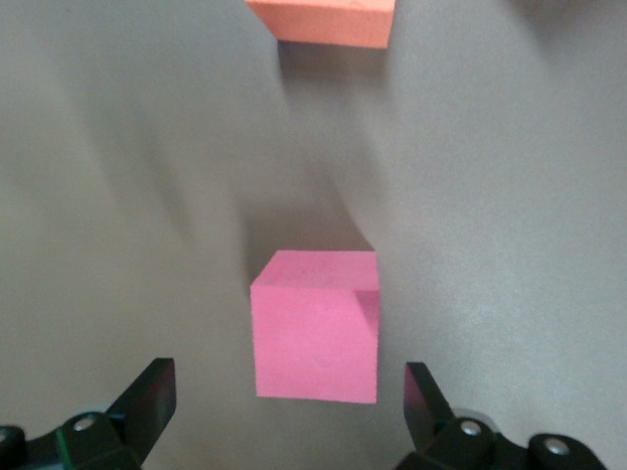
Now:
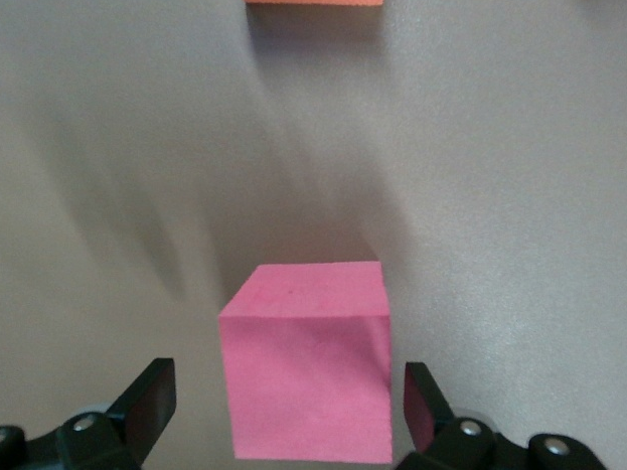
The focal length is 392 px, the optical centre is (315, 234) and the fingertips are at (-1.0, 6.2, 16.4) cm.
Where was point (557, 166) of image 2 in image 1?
[520, 182]
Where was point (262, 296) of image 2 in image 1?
[282, 274]
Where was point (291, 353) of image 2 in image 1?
[304, 317]
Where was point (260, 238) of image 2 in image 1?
[279, 227]
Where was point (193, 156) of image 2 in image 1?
[228, 159]
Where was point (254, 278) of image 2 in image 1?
[275, 259]
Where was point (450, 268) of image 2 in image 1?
[431, 259]
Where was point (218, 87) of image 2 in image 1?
[252, 105]
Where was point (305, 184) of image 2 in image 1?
[318, 187]
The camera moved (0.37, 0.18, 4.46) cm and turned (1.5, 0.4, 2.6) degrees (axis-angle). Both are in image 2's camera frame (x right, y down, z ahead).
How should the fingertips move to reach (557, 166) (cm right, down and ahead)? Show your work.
Match in image 1: (520, 182)
Lens distortion: small
Corrected for the turn = (520, 182) rotated by (-1.5, -0.4, -2.6) degrees = (514, 183)
Parallax in x = 514 - 557 = -43 px
Pixels from centre = 514 - 315 = 199 px
Depth = (focal length · move right - pixels from centre · move ahead) / parallax = (392 · 0.37 - 199 · 4.46) / (-43) = (145.04 - 887.54) / (-43) = -742.5 / (-43) = 17.3 cm
Right of the camera = (x - centre x) · depth / focal length = (557 - 315) · 17.3 / 392 = 10.7 cm
Down from the camera = (y - centre y) · depth / focal length = (166 - 234) · 17.3 / 392 = -3.0 cm
Offset = (right, down, depth) - fingertips = (10.7, -3.0, 17.3) - (-1.0, 6.2, 16.4) = (11.7, -9.2, 0.9) cm
Between the fingers? no
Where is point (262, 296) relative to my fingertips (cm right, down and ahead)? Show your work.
Match in image 1: (282, 274)
Lens distortion: small
Corrected for the turn = (282, 274) rotated by (-1.5, -0.4, -2.6) degrees = (281, 286)
Parallax in x = 281 - 262 = 19 px
Pixels from centre = 281 - 315 = -34 px
Depth = (focal length · move right - pixels from centre · move ahead) / parallax = (392 · 0.37 - (-34) · 4.46) / 19 = (145.04 - (-151.64)) / 19 = 296.68 / 19 = 15.6 cm
Right of the camera = (x - centre x) · depth / focal length = (262 - 315) · 15.6 / 392 = -2.1 cm
Down from the camera = (y - centre y) · depth / focal length = (296 - 234) · 15.6 / 392 = 2.5 cm
Offset = (right, down, depth) - fingertips = (-2.1, 2.5, 15.6) - (-1.0, 6.2, 16.4) = (-1.1, -3.7, -0.8) cm
Between the fingers? no
